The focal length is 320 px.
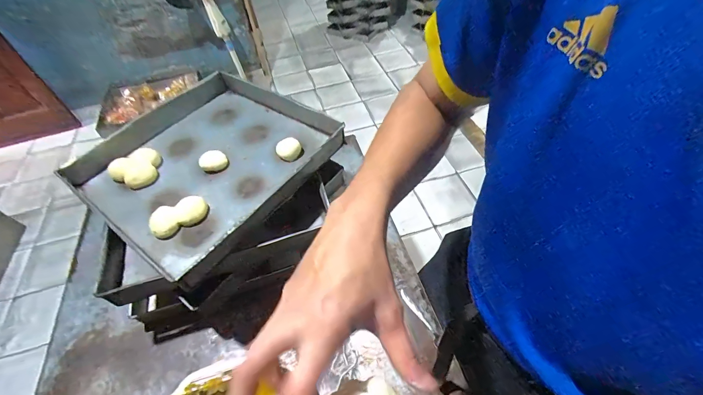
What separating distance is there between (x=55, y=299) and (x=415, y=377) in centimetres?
240.4

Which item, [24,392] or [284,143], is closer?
[284,143]

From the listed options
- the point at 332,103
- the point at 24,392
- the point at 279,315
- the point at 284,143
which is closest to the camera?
the point at 279,315

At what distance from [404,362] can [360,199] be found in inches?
5.46

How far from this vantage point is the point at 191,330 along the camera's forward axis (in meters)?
0.703

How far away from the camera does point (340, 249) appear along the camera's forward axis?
255 millimetres

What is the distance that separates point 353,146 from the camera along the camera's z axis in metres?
1.027

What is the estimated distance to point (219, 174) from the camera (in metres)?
0.747

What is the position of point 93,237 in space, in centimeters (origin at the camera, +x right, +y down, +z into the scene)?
(-69.5, 10.9, 86.4)

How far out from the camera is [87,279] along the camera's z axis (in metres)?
0.817

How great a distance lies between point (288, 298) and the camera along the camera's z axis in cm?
25.5

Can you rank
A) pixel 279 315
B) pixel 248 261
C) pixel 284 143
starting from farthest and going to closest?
pixel 284 143 > pixel 248 261 > pixel 279 315

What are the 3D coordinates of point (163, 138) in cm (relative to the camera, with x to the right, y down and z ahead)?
(-48.2, -15.2, 81.9)

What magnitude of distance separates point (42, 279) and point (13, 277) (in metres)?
0.120

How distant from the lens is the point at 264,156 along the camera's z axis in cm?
77.0

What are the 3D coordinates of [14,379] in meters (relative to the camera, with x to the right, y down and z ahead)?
(-1.604, 0.869, 1.523)

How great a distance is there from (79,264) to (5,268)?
5.054ft

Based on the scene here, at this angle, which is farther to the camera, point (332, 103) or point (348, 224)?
point (332, 103)

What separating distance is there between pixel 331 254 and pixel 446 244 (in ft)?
1.543

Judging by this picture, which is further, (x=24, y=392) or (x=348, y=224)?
(x=24, y=392)

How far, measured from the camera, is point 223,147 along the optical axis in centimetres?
79.4

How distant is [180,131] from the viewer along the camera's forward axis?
2.807 feet

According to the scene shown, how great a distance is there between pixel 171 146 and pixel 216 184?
0.627 feet
